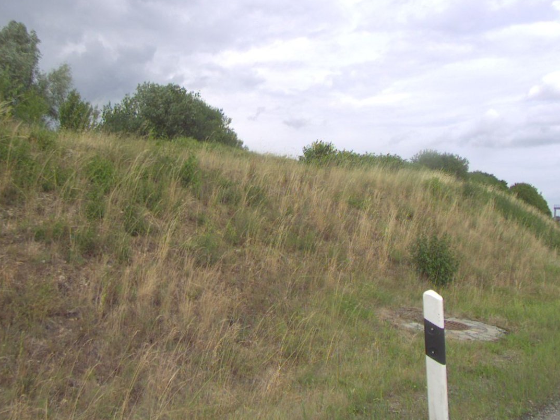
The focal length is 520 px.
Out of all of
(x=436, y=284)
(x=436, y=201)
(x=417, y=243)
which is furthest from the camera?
(x=436, y=201)

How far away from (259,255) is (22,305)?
13.9 ft

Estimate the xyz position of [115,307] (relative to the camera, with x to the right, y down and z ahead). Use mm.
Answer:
(-1983, 1129, 6019)

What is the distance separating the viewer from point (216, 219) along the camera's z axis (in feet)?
30.6

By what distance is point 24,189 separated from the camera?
706 centimetres

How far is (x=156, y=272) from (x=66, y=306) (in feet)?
4.86

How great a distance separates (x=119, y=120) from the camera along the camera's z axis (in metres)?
50.6

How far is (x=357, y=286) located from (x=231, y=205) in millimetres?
2870

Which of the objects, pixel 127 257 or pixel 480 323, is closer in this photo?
pixel 127 257

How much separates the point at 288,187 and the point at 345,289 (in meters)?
4.25

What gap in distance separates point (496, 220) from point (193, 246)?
738 inches

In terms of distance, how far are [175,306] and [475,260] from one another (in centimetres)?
1107

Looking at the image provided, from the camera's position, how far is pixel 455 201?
870 inches

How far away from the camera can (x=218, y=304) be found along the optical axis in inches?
278

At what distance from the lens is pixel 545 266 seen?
19.3m

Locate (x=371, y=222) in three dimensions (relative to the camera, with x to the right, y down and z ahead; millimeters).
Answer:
(2362, 311, 13916)

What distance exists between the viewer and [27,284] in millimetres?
5553

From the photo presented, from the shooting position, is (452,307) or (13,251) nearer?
(13,251)

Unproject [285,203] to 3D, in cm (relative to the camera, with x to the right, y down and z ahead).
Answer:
(10, -15, 1167)

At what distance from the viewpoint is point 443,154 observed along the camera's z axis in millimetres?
72996

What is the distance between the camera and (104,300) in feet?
19.9

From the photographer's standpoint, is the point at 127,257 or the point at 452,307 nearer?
the point at 127,257

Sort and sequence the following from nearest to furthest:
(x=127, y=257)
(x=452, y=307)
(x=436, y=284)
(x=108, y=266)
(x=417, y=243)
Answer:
(x=108, y=266), (x=127, y=257), (x=452, y=307), (x=436, y=284), (x=417, y=243)
